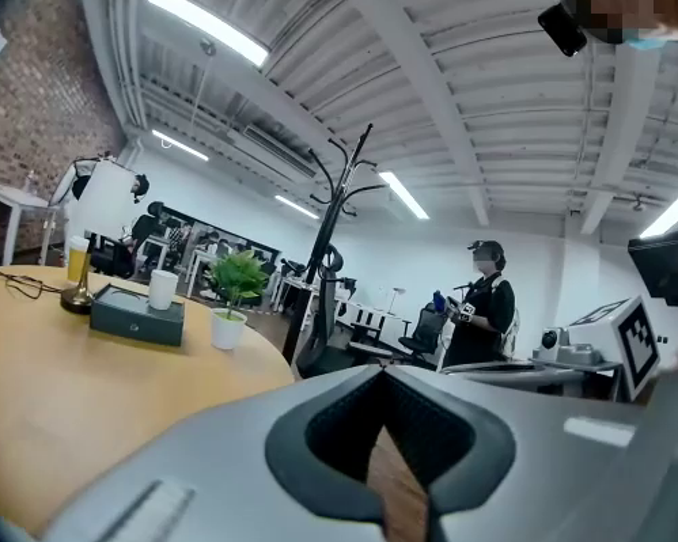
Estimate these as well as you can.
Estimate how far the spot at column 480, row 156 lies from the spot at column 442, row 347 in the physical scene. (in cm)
290 cm.
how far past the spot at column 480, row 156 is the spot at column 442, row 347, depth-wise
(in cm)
103 cm.
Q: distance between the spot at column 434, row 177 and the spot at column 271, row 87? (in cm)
257 cm.
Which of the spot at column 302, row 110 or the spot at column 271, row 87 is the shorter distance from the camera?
The spot at column 271, row 87.
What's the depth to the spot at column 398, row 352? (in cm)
349 cm.
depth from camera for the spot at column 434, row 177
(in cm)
277 cm.
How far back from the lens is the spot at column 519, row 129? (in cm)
130 cm.
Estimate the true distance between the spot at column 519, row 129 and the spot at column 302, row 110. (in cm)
256 cm.
